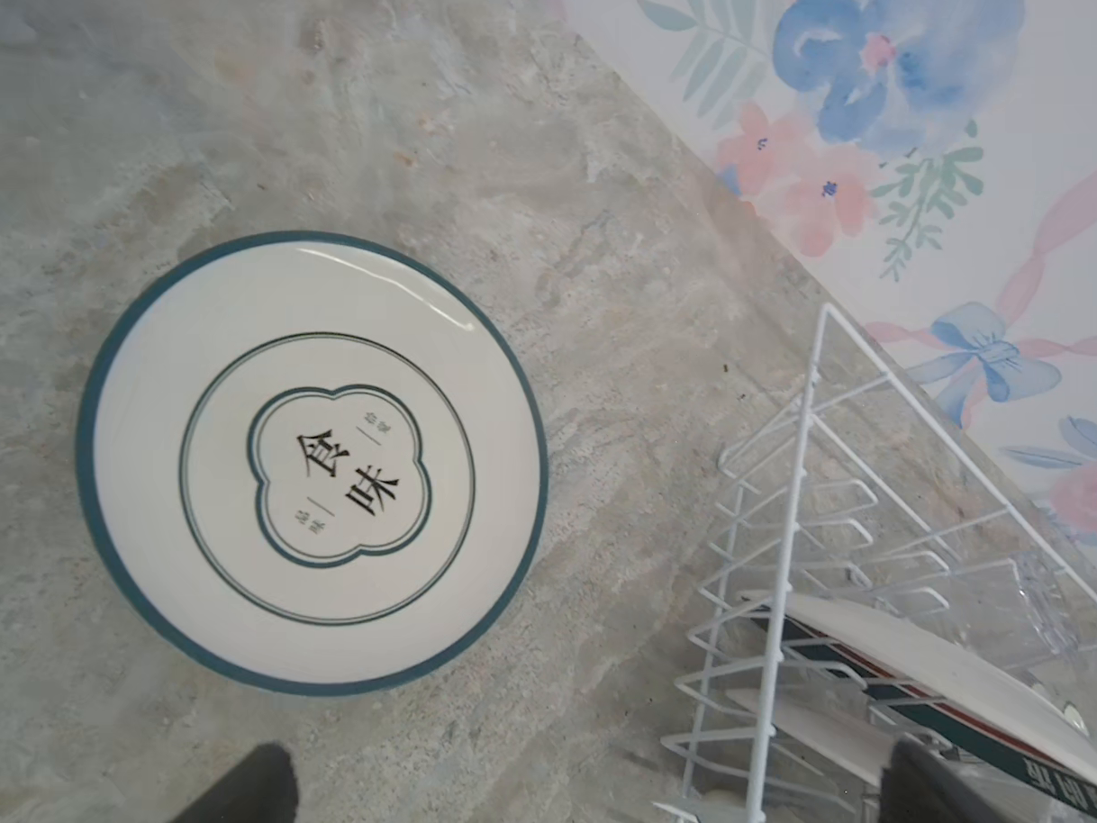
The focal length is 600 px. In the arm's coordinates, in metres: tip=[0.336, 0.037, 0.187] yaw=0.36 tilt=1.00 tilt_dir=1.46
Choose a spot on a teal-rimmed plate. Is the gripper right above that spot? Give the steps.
Teal-rimmed plate: pixel (311, 465)
Spot straight below the gripper: (314, 729)
Gap right in the picture: about -0.016 m
Gap up in the picture: about 0.094 m
Picture right, in the arm's axes = (cos(yaw), sin(yaw)) = (cos(0.36), sin(0.36)) = (0.936, 0.352)
Picture up, in the arm's axes = (-sin(yaw), cos(yaw)) = (-0.352, 0.936)
Move = gap right * picture right + gap up * picture up = -0.016 * (0.936, 0.352) + 0.094 * (-0.352, 0.936) = (-0.048, 0.082) m
New position = tip + move = (0.336, 0.037) + (-0.048, 0.082) = (0.288, 0.119) m
Length of the move = sqrt((-0.048)^2 + 0.082^2) = 0.095 m
Lined up (within 0.02 m)? 0.095 >= 0.02, so no
